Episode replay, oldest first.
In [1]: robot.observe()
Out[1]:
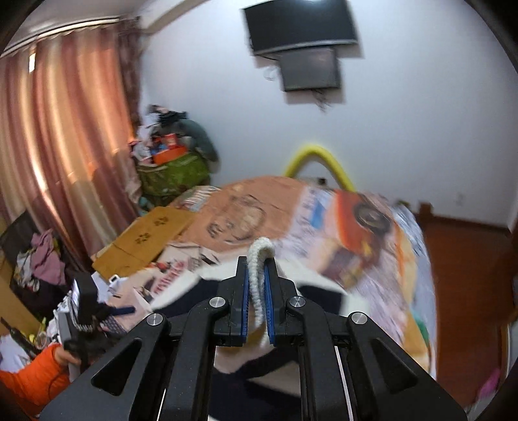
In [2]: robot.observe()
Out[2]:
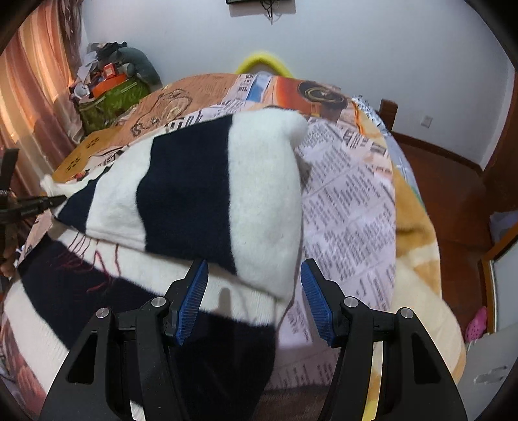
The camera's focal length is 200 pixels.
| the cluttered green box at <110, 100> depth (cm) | 100.9 |
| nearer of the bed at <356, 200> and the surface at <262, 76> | bed at <356, 200> |
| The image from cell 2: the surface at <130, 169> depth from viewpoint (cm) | 19.4 |
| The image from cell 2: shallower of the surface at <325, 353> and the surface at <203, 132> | surface at <325, 353> |
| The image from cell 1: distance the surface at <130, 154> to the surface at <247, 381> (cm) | 203.6 |
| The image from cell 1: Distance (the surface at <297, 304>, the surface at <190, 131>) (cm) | 171.1 |
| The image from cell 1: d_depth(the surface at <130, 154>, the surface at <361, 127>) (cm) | 53.8 |
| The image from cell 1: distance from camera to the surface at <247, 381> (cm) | 23.6 |
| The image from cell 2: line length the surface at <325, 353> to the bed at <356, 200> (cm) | 13.1 |
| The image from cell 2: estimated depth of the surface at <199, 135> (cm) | 16.9 |
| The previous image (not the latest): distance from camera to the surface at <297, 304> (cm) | 7.5 |
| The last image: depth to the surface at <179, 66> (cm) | 114.9 |
